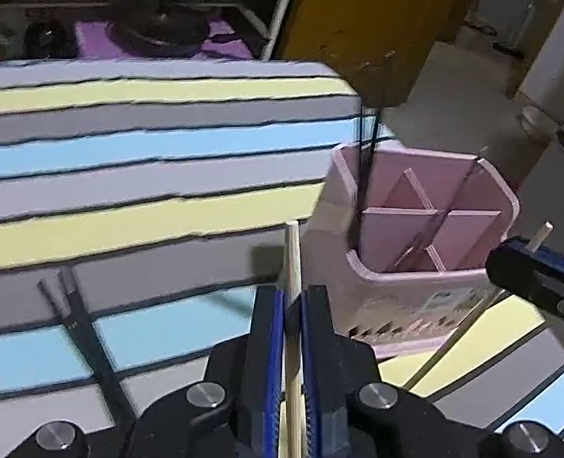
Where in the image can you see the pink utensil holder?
(420,262)

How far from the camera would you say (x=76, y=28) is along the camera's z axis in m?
1.317

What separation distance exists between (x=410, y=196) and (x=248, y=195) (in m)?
0.173

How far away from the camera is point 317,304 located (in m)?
0.113

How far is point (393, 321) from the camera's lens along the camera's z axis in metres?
0.355

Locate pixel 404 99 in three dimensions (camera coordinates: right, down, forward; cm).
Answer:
(60.0, -62.6, 226.4)

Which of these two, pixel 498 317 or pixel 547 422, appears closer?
pixel 547 422

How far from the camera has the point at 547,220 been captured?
3.816 ft

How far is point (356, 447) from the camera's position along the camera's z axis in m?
0.075

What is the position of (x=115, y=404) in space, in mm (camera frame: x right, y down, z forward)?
(-111, 121, 299)

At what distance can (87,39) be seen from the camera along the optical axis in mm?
1295

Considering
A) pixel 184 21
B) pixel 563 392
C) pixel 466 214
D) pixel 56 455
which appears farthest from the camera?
pixel 184 21

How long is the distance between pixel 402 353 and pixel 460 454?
0.346 meters

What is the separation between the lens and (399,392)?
83mm

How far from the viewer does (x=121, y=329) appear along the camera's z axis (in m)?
0.339

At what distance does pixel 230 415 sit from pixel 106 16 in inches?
61.27

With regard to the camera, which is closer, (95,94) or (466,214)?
(466,214)

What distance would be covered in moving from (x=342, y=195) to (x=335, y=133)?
0.306 meters
